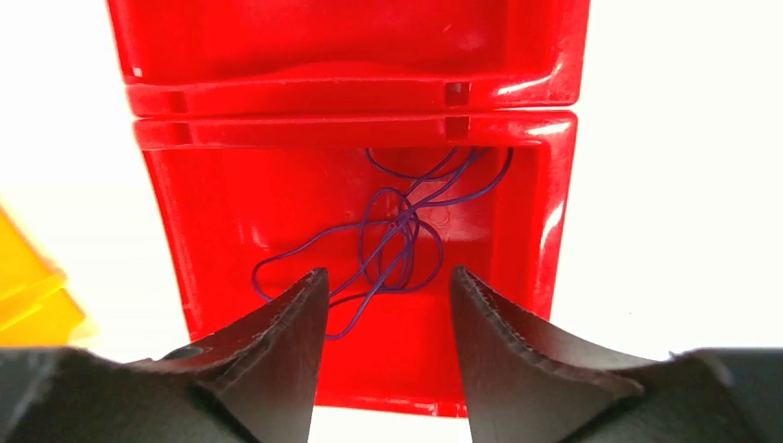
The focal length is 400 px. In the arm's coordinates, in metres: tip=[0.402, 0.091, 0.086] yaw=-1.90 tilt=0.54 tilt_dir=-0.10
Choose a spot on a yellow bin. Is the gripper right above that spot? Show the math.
Yellow bin: at (42, 314)
Where the gripper would land: (407, 215)
Offset right in the image ≈ -0.222 m
Offset up in the image ≈ -0.066 m
Image right, in the arm's axes = (cos(yaw), sin(yaw)) = (cos(-1.90), sin(-1.90)) = (-0.323, -0.946)
Image up, in the arm's axes = (-sin(yaw), cos(yaw)) = (0.946, -0.323)
Move = offset right × image right + offset up × image up = -0.222 × (-0.323, -0.946) + (-0.066) × (0.946, -0.323) = (0.009, 0.231) m
Target = tip + move = (0.402, 0.091) + (0.009, 0.231) = (0.411, 0.322) m
Length of the move = √(0.009² + 0.231²) = 0.231 m
Lined up (within 0.02 m)? 0.231 ≥ 0.02, so no
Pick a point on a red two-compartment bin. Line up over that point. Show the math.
Red two-compartment bin: at (286, 88)
Where the gripper would land: (407, 215)
Offset right in the image ≈ -0.031 m
Offset up in the image ≈ 0.066 m
Image right, in the arm's axes = (cos(yaw), sin(yaw)) = (cos(-1.90), sin(-1.90)) = (-0.323, -0.946)
Image up, in the arm's axes = (-sin(yaw), cos(yaw)) = (0.946, -0.323)
Move = offset right × image right + offset up × image up = -0.031 × (-0.323, -0.946) + 0.066 × (0.946, -0.323) = (0.072, 0.008) m
Target = tip + move = (0.402, 0.091) + (0.072, 0.008) = (0.474, 0.099) m
Length of the move = √(0.072² + 0.008²) = 0.072 m
Lined up already (within 0.02 m)? 0.072 ≥ 0.02, so no
